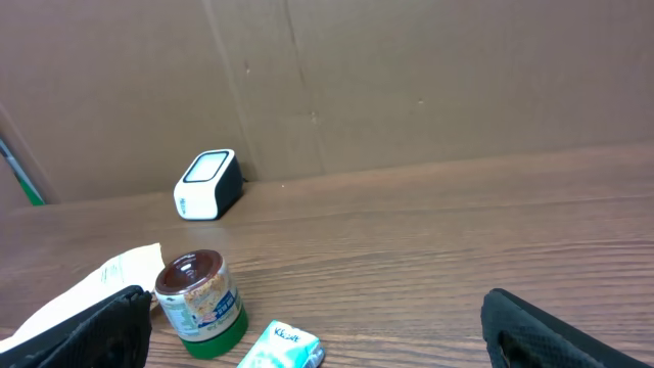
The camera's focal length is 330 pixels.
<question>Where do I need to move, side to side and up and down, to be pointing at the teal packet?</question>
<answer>Correction is 1 inch left and 7 inches down.</answer>
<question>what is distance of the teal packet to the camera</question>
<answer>It's 11 inches away.</answer>
